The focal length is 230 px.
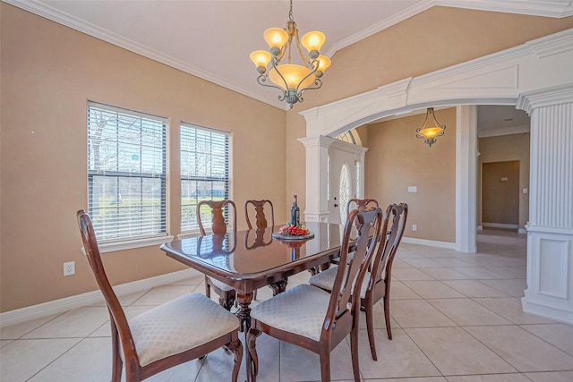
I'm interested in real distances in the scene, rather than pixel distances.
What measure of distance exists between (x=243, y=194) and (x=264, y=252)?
7.90 feet

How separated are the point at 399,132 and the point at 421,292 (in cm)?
391

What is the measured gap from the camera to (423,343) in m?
1.80

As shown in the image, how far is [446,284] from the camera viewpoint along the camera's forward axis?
2906 mm

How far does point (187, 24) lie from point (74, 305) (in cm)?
328

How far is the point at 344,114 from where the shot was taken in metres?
3.58

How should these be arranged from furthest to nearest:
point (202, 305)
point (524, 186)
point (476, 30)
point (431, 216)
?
point (524, 186), point (431, 216), point (476, 30), point (202, 305)

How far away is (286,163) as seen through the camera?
14.7 feet

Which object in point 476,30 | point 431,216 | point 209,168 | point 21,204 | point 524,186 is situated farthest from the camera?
point 524,186

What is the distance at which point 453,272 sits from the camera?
11.0 ft

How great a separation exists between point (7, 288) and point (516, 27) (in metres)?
5.32

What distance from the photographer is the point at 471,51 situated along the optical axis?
101 inches

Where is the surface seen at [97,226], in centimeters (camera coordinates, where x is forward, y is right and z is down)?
(251, -203, 38)

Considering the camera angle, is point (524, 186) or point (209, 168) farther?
point (524, 186)

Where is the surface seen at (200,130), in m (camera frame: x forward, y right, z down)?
(3.38, -1.24, -0.88)

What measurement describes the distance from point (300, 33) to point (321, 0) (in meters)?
0.54

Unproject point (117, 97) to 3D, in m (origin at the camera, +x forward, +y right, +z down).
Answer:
(2.61, -1.88, -1.05)

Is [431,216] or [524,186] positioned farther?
[524,186]

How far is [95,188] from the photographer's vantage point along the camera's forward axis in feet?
8.22

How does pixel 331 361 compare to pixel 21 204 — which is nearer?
pixel 331 361

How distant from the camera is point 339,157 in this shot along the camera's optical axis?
4.84 metres

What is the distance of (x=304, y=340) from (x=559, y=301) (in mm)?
2536

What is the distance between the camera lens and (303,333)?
4.06 ft
